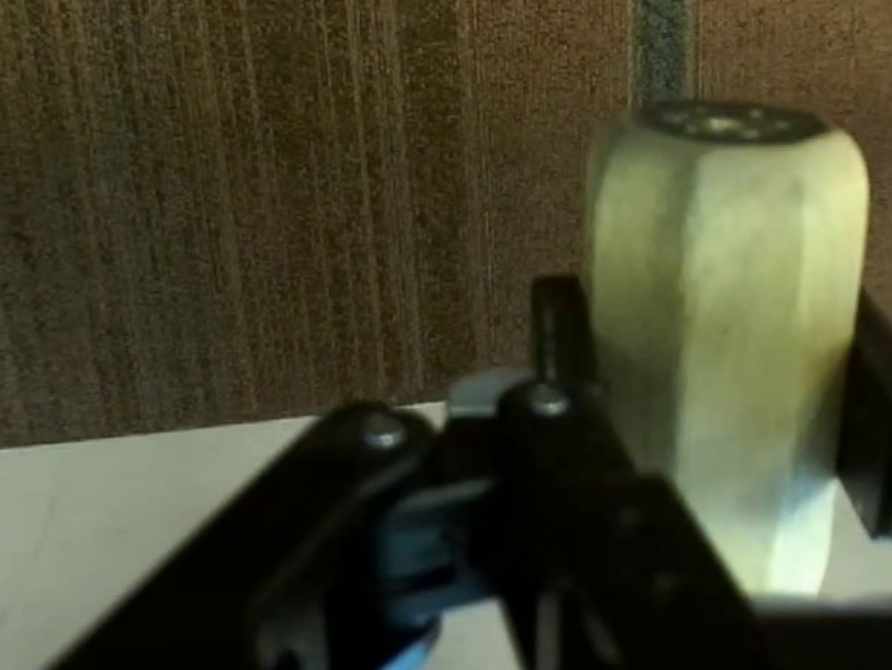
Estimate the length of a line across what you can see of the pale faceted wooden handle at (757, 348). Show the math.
Real span ~ 3.4 cm
Opposite edges: (592, 335), (849, 356)
Apparent span = sqrt((849 - 592)**2 + (356 - 335)**2) = 258 px
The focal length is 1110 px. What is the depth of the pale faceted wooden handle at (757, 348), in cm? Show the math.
Distance = focal length * real span / apparent span = 1110 * 3.4 / 258 = 14.6 cm
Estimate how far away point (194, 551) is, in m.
0.099
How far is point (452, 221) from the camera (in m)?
1.006
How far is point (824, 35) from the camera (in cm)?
105.4
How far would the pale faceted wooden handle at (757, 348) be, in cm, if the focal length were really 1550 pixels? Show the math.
Distance = focal length * real span / apparent span = 1550 * 3.4 / 258 = 20.4 cm
